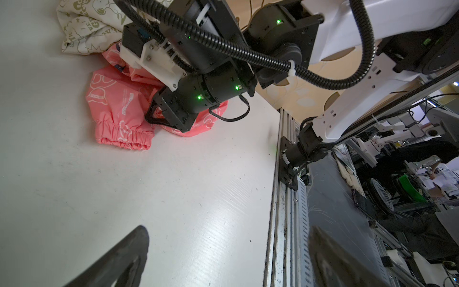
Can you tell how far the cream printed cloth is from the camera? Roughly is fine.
27 cm
